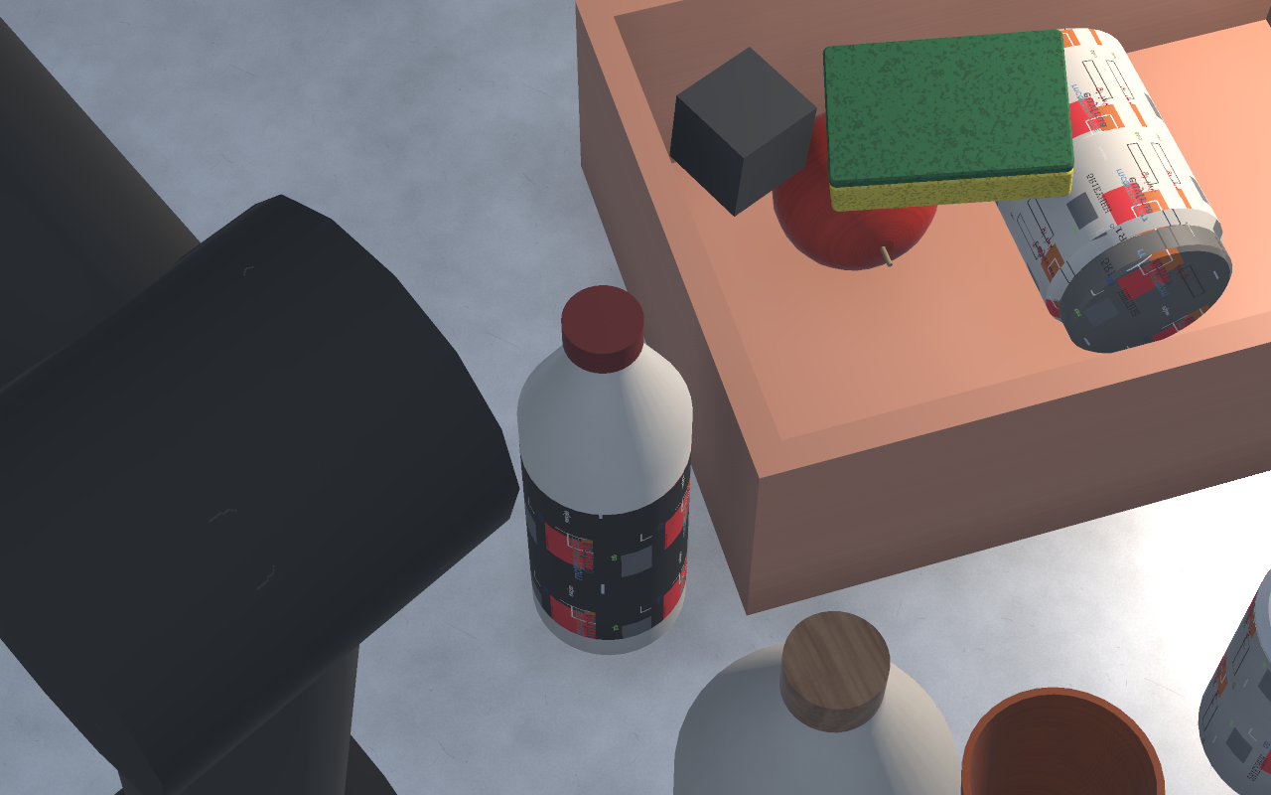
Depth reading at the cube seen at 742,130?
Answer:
961 mm
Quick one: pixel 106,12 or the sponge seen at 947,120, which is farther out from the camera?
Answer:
pixel 106,12
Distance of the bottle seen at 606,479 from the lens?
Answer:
829 mm
